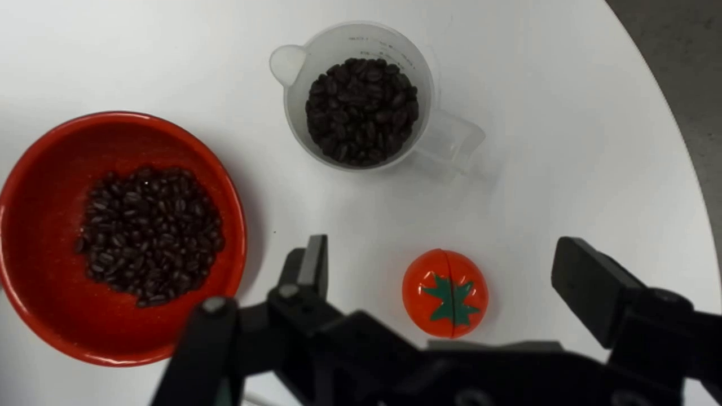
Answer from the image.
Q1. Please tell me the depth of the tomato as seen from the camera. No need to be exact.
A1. approximately 27 cm

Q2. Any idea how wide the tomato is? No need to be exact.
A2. approximately 6 cm

